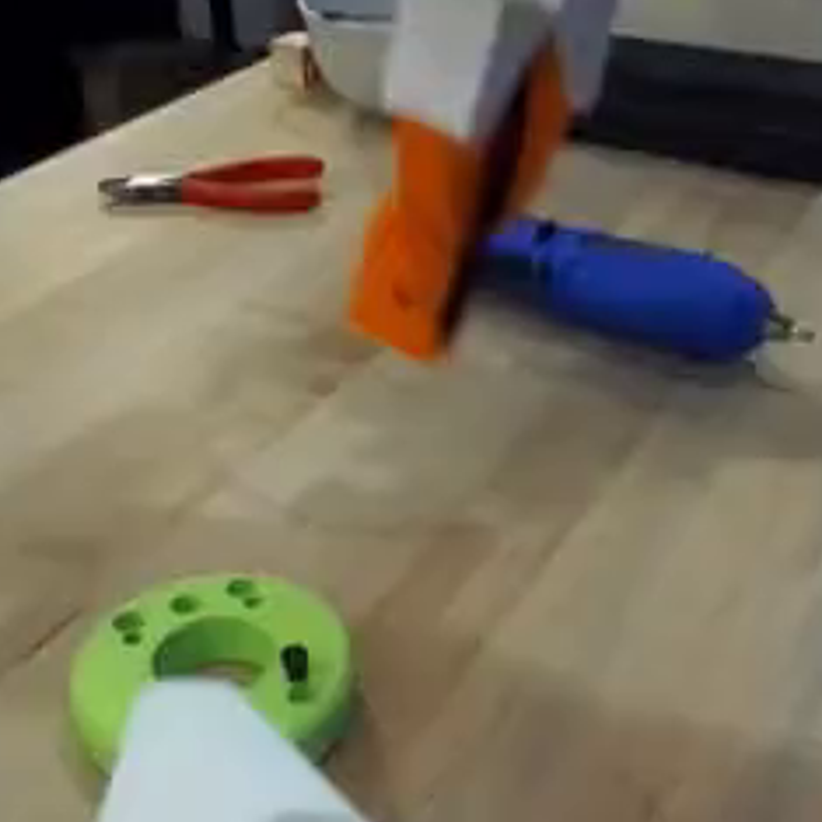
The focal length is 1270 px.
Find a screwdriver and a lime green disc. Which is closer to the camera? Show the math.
Screwdriver: at (666, 299), depth ~ 57.9 cm
Lime green disc: at (246, 631), depth ~ 41.4 cm
Depths: 41.4 < 57.9
Closer: lime green disc
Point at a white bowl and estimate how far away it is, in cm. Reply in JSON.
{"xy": [348, 8], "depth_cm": 89.6}
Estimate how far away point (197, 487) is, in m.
0.514
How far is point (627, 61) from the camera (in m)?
0.802
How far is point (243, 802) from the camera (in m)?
0.141
